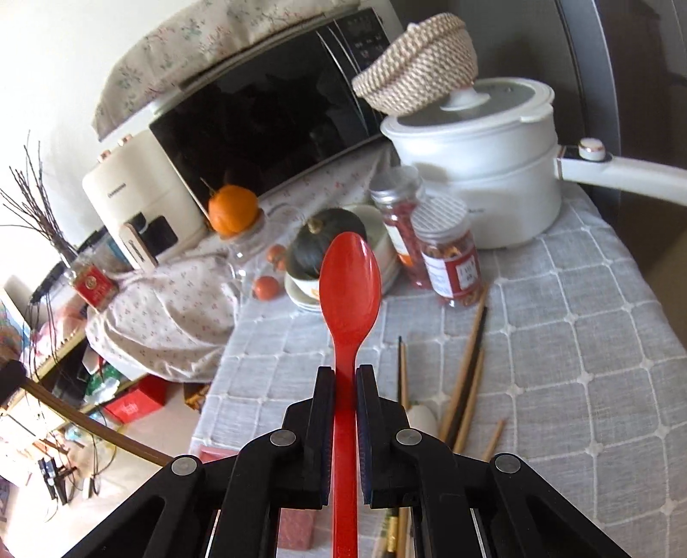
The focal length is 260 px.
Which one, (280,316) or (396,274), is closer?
(396,274)

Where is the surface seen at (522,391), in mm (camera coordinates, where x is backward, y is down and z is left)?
(-251, 96, -166)

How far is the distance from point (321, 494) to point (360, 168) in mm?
628

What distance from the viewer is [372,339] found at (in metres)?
0.38

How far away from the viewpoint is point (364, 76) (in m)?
0.33

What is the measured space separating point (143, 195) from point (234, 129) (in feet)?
0.82

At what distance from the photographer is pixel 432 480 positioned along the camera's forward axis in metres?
0.06

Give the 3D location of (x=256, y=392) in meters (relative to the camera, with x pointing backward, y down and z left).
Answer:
(-0.391, 0.136, 0.116)

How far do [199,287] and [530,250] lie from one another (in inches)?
24.12

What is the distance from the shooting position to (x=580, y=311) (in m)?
0.27

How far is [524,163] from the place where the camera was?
0.29 meters

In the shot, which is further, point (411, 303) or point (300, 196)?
point (300, 196)

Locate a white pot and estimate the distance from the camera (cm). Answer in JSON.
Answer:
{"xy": [480, 155], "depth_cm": 29.0}

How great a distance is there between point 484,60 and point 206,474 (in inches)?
28.20

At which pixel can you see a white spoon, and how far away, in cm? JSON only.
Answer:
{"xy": [423, 419], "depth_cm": 27.5}

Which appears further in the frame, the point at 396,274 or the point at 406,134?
the point at 396,274

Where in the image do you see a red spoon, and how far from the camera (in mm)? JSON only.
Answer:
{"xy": [350, 279], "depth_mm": 124}

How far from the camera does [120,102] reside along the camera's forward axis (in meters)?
0.35

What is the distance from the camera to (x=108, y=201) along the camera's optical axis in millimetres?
523

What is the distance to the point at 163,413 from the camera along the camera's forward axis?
90.3 cm
